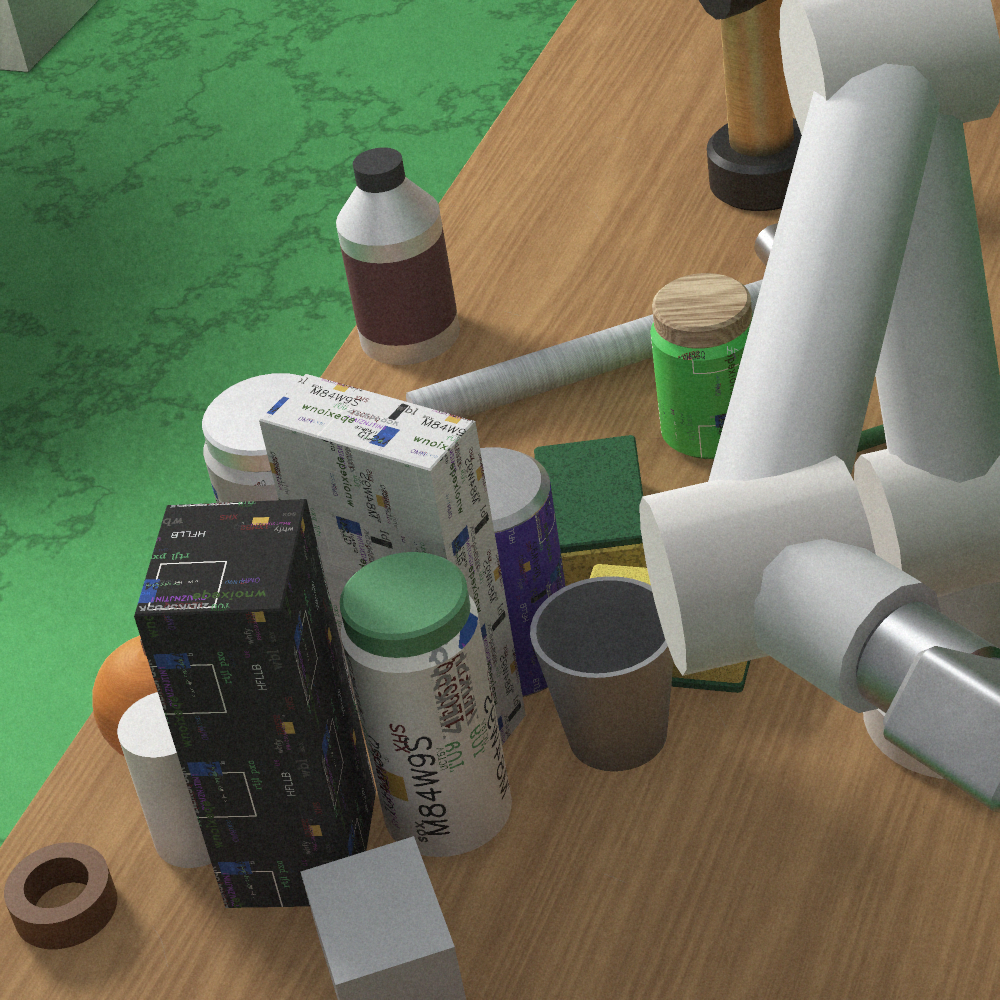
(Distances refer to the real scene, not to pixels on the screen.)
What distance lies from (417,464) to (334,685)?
0.377 ft

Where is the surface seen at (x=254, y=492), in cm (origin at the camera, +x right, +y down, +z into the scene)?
(-13.1, -0.4, 122.6)

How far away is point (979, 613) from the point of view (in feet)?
3.505

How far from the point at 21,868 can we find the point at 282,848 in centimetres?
14.0

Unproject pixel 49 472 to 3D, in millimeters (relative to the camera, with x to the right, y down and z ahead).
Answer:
(-492, -30, 2511)

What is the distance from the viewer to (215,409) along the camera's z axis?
1246mm

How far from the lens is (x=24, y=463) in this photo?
2.530 m

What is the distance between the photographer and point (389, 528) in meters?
1.084

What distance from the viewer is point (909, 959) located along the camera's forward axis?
40.93 inches

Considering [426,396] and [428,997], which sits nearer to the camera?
[428,997]

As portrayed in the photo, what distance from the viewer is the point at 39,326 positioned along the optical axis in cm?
273.3

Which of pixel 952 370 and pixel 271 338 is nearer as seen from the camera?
pixel 952 370

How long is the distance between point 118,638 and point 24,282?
0.690m

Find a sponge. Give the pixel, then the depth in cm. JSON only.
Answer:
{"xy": [595, 503], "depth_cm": 125.7}

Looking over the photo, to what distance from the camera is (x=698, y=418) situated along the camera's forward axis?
1303mm

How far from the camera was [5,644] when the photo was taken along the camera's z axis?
230.3 cm

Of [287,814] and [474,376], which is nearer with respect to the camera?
[287,814]

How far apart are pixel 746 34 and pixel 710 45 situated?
0.249 metres
